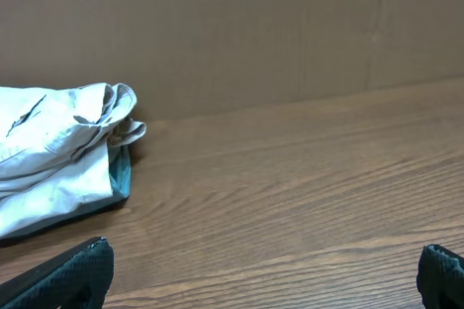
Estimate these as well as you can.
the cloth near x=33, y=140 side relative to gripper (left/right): Left
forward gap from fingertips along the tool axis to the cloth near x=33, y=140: 21.1 cm
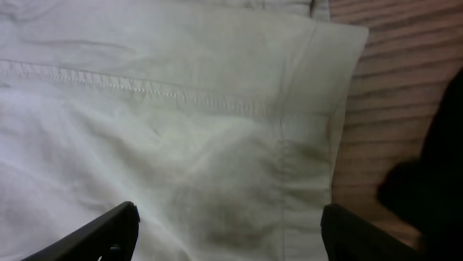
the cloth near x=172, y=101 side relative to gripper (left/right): Left
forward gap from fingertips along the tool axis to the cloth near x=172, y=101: 9.6 cm
